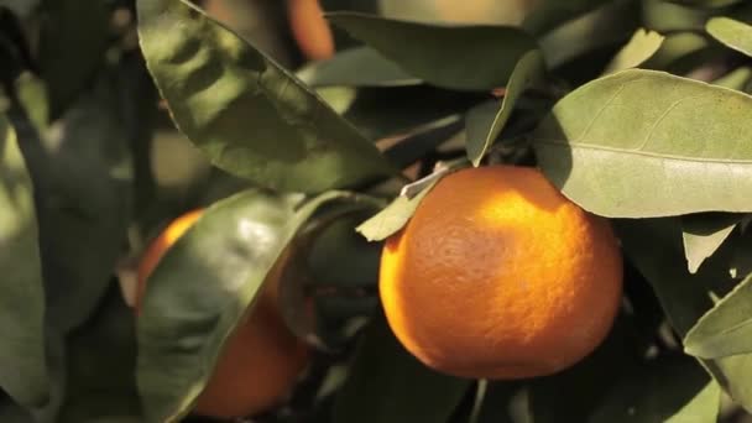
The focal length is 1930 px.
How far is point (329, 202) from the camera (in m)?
0.567
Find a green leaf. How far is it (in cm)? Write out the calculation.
Location: (81, 200)
Edge pixels: (73, 327), (85, 92)
Size in pixels = √((85 − 73)² + (327 − 92)²) = 235 px
Physical size ≈ 7.5 cm
Depth = focal length × physical size / size in pixels = 1930 × 7.5 / 235 = 61.6 cm
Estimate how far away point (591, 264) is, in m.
0.513
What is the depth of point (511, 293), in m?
0.502
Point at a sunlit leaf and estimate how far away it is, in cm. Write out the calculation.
Location: (442, 50)
Edge pixels: (330, 20), (516, 62)
Size in pixels = √((516 − 330)² + (62 − 20)²) = 191 px
Physical size ≈ 5.3 cm
Depth = focal length × physical size / size in pixels = 1930 × 5.3 / 191 = 53.6 cm
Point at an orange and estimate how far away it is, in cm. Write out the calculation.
Location: (500, 277)
Edge pixels: (381, 275), (621, 277)
Size in pixels = √((621 − 381)² + (277 − 275)²) = 240 px
Physical size ≈ 6.3 cm
Depth = focal length × physical size / size in pixels = 1930 × 6.3 / 240 = 50.7 cm
